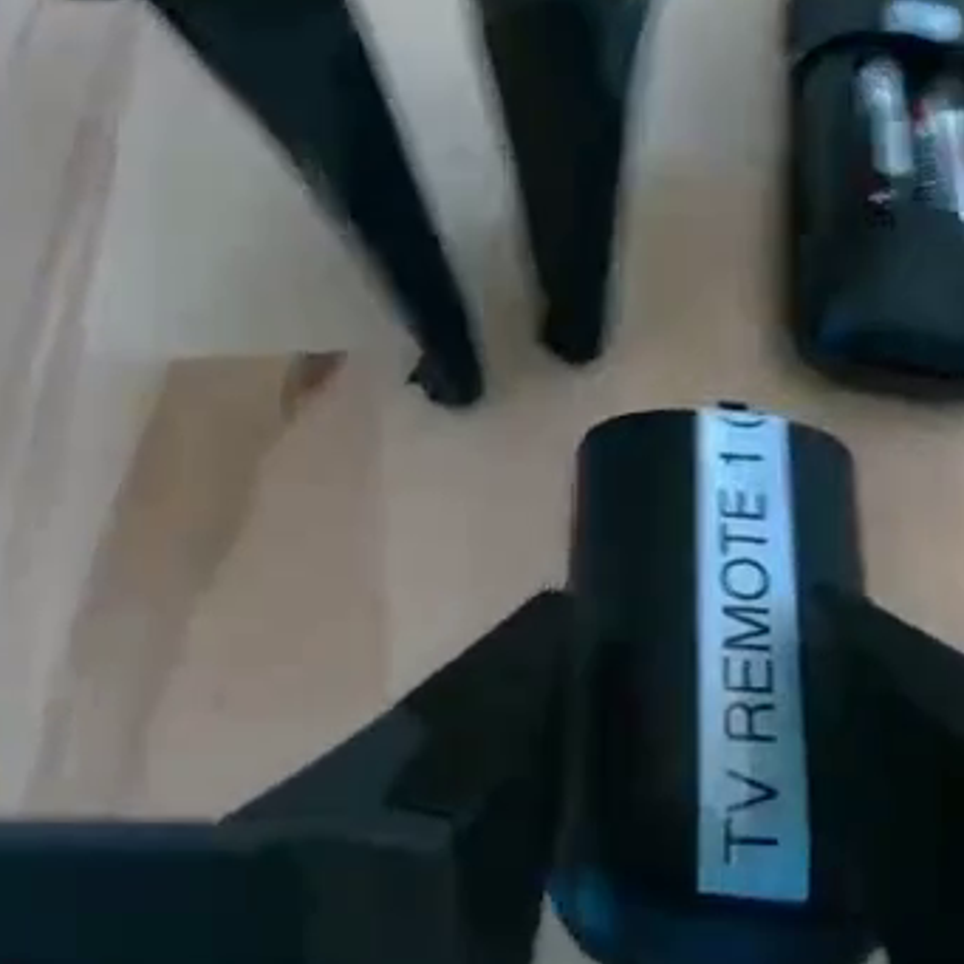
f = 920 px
Operator: What is the distance that the fingertips are from the battery cover at (725, 657) (mm)?
Robot: 14mm
